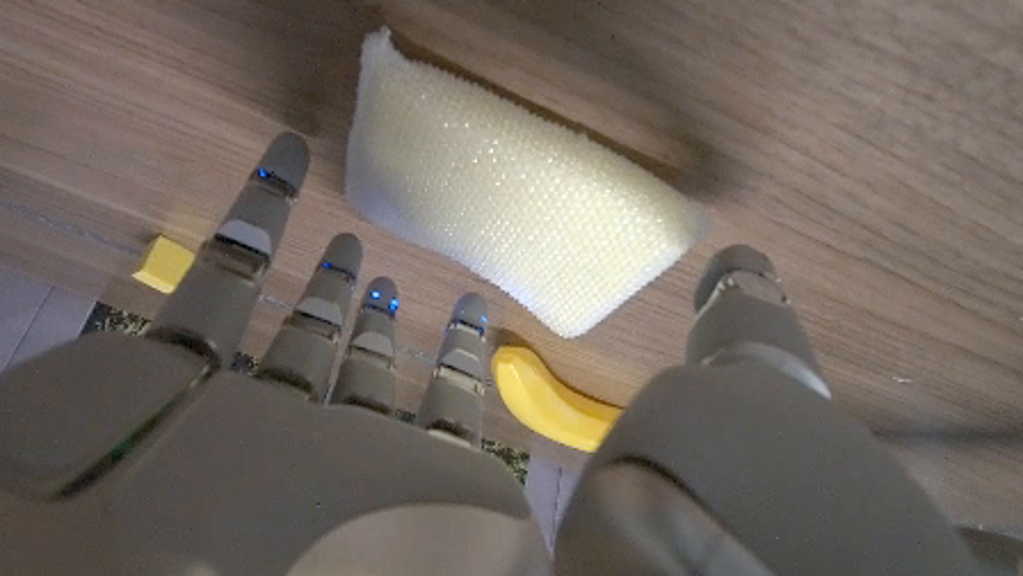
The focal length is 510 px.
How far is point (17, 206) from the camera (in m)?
0.37
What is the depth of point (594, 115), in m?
0.14
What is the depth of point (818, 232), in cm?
15.6
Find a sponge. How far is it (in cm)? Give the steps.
Position in the image: (514, 200)
Edges: (355, 106), (650, 280)
Size in the image = √((650 - 355)² + (280 - 106)²) = 342 px
Physical size ≈ 10.3 cm
Distance = focal length × physical size / size in the image = 510 × 10.3 / 342 = 15.4 cm
